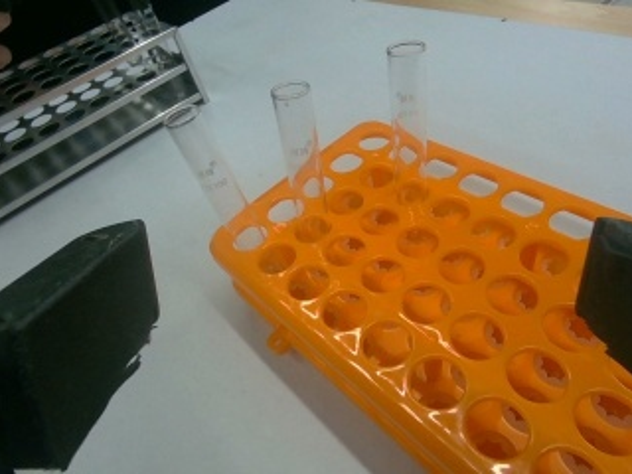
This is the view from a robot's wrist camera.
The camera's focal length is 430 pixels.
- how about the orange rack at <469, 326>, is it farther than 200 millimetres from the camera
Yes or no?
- no
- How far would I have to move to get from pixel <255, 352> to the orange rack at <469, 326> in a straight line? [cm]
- 11.5 centimetres
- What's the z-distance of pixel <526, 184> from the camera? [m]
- 0.191 metres
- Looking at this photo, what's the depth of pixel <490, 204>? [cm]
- 18.8 centimetres
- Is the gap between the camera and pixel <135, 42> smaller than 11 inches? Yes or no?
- no
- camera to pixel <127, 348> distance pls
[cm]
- 7.8 centimetres
